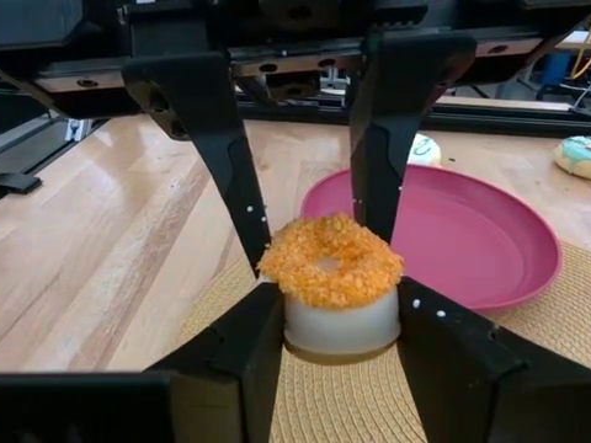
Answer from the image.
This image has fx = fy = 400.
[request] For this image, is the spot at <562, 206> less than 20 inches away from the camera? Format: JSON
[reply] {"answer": true}
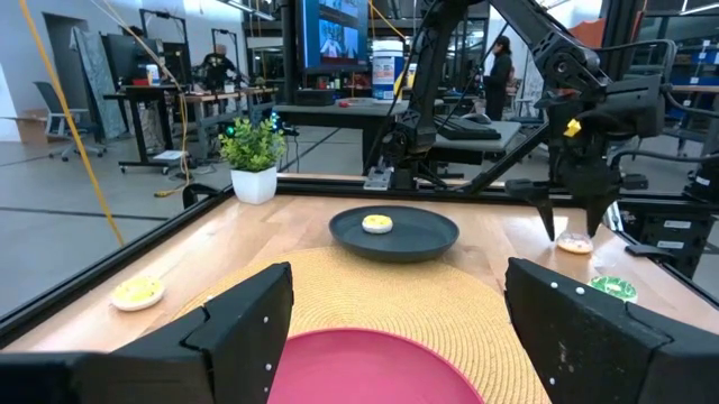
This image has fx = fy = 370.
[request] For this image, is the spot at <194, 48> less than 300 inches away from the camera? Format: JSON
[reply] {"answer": true}
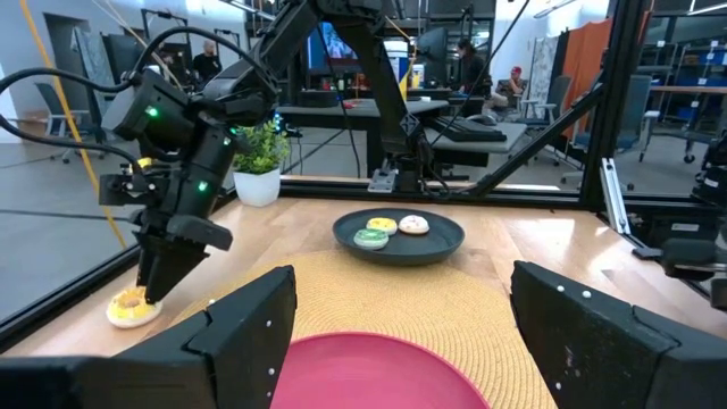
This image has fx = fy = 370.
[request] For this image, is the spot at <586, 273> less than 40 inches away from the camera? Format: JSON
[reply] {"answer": true}
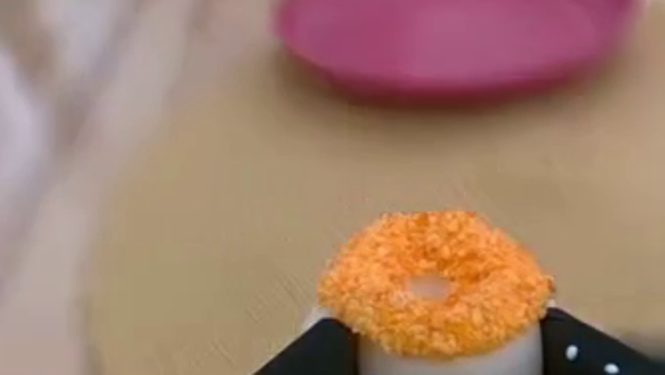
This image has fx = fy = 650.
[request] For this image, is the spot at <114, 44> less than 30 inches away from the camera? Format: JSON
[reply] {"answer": true}
